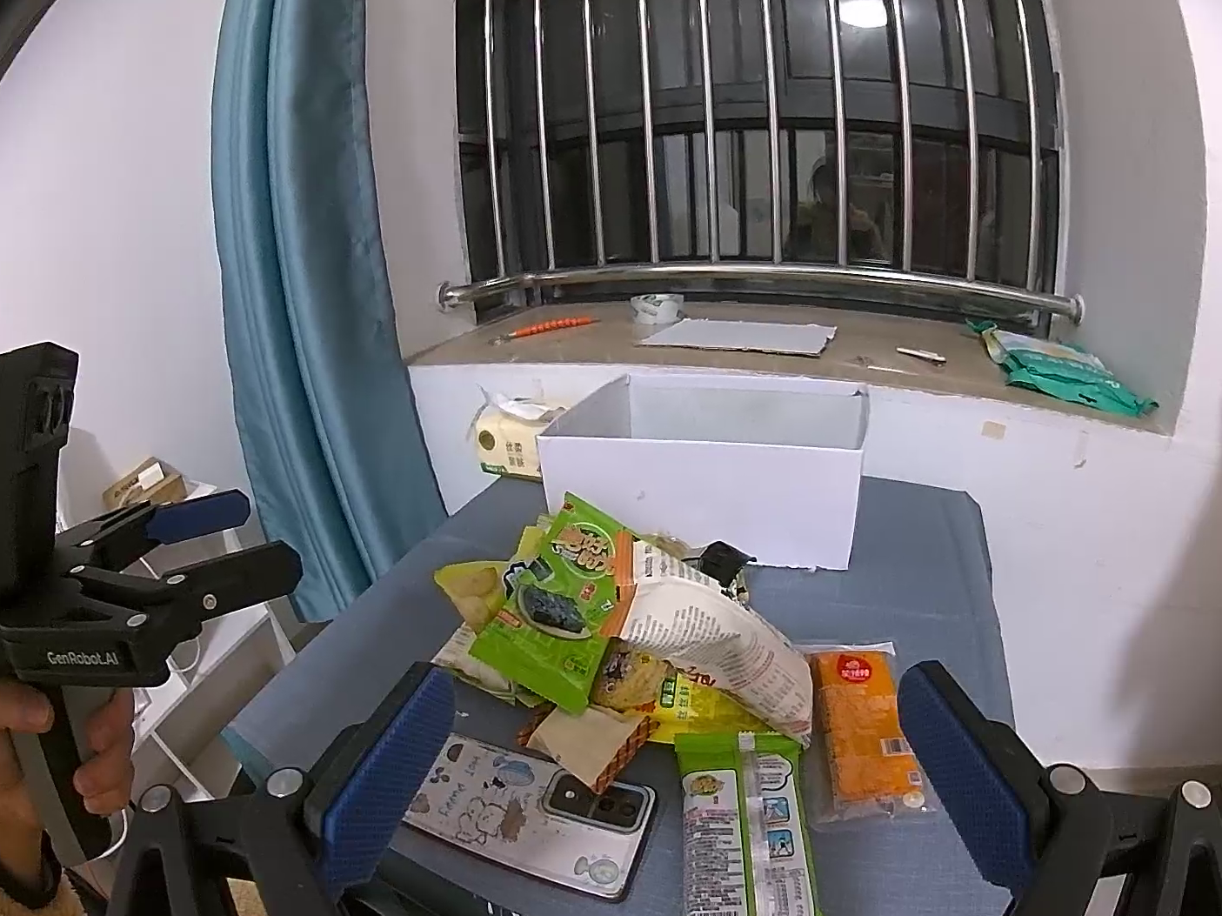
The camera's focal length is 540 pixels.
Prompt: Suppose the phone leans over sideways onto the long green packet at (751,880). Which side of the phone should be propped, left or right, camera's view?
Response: right

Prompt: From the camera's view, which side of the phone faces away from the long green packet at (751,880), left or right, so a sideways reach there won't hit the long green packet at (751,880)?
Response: left

